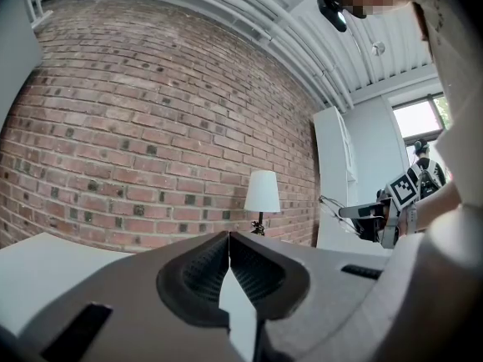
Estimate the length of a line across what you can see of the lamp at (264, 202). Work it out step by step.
True span ≈ 14.2 cm
Edge pixels: (245, 202), (279, 202)
Apparent span = 279 - 245 = 34 px
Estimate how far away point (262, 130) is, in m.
0.765
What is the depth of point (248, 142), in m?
0.691
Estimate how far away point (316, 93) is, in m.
1.551
